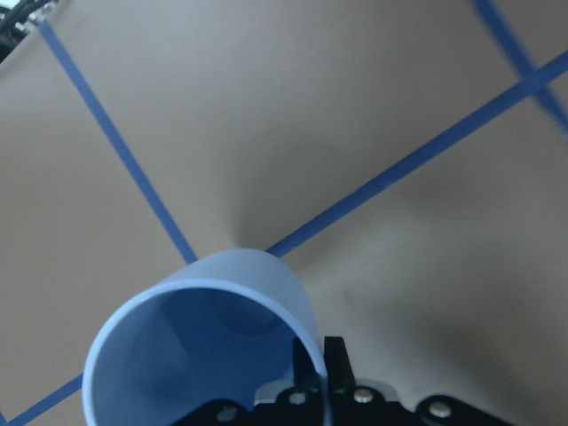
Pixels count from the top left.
How far does the camera sit from pixel x=104, y=216, in cm? 33.3
Which object lies further away from the lens, pixel x=498, y=127 or pixel x=61, y=108? pixel x=61, y=108
Distance of pixel x=370, y=276 from the lens, in cm? 30.7
